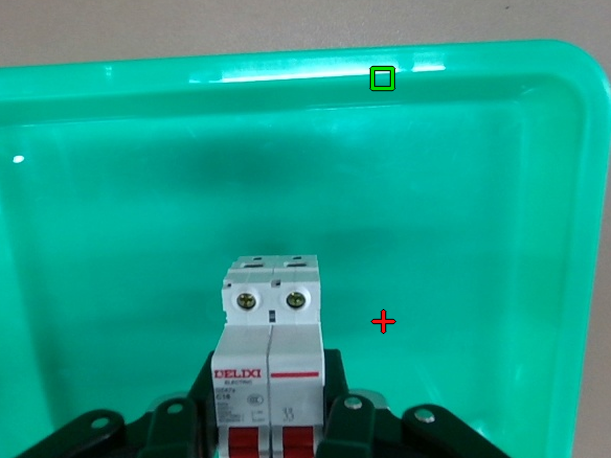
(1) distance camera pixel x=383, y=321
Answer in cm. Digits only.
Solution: 24.0
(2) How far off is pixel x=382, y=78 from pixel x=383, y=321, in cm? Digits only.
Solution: 13.6
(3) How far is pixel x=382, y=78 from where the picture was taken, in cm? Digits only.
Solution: 18.1
